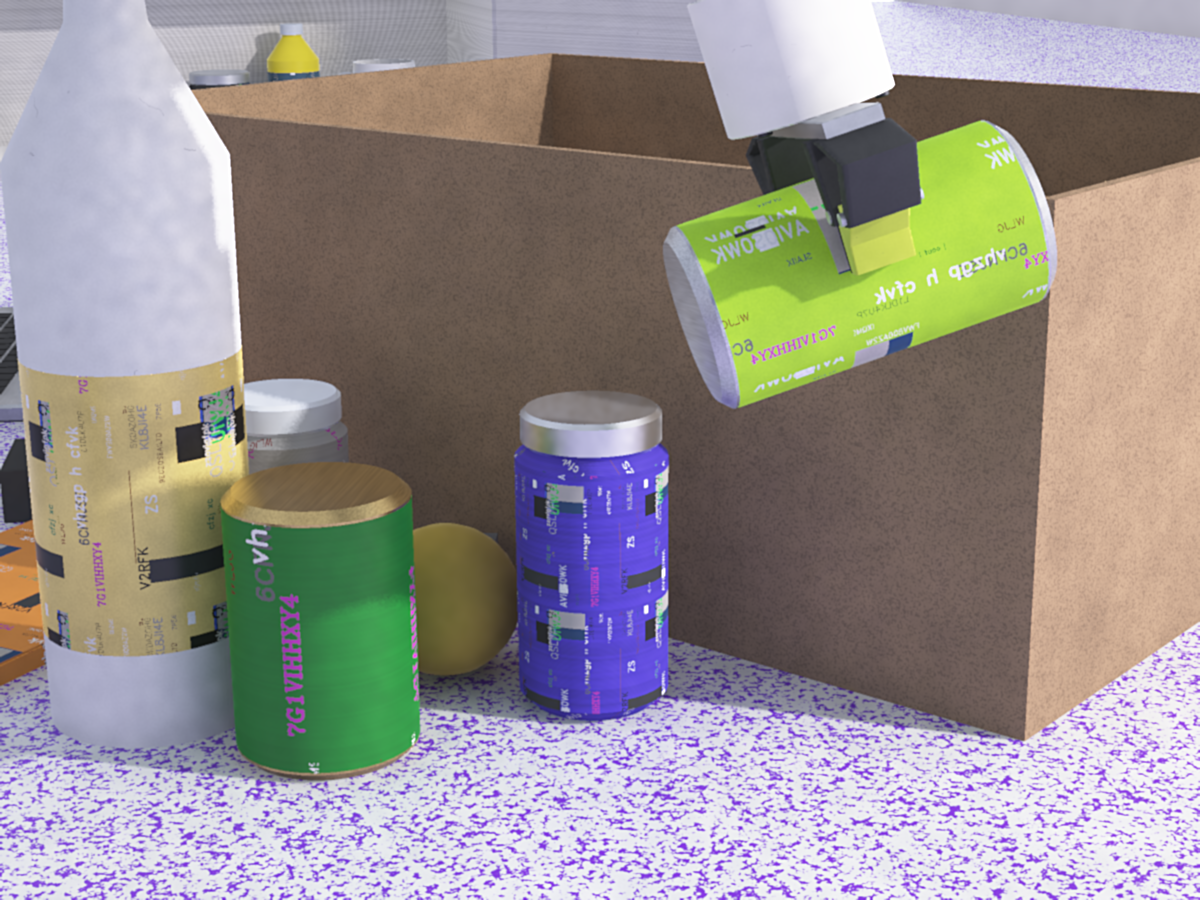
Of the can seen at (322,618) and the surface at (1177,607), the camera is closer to the can seen at (322,618).
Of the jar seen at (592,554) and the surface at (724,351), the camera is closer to the surface at (724,351).
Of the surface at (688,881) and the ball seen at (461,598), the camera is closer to the surface at (688,881).
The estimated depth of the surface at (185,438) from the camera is 76.3 centimeters.
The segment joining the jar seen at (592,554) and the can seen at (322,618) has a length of 11.5 centimeters.
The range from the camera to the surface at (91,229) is 73.1 centimeters.
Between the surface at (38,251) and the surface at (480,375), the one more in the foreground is the surface at (38,251).
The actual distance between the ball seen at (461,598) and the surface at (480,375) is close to 15.4 centimeters.
